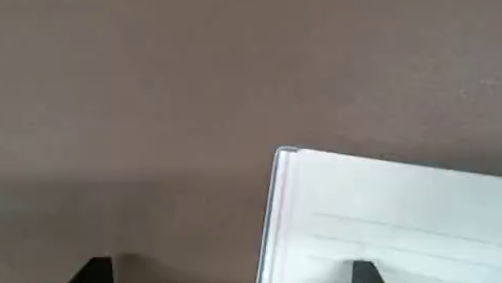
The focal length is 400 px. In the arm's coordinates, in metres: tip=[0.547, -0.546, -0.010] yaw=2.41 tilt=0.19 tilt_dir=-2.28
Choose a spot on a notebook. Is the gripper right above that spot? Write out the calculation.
Notebook: at (483, 252)
Spot straight below the gripper: (234, 264)
Offset right in the image: about 0.089 m
Offset up in the image: about 0.009 m
Image right, in the arm's axes = (cos(yaw), sin(yaw)) = (cos(2.41), sin(2.41)) = (-0.744, 0.668)
Image up, in the arm's axes = (-sin(yaw), cos(yaw)) = (-0.668, -0.744)
Move = offset right * image right + offset up * image up = 0.089 * (-0.744, 0.668) + 0.009 * (-0.668, -0.744) = (-0.072, 0.053) m
Target = tip + move = (0.547, -0.546) + (-0.072, 0.053) = (0.475, -0.493) m
Distance to move = sqrt((-0.072)^2 + 0.053^2) = 0.089 m
Lined up (within 0.02 m)? 0.089 >= 0.02, so no
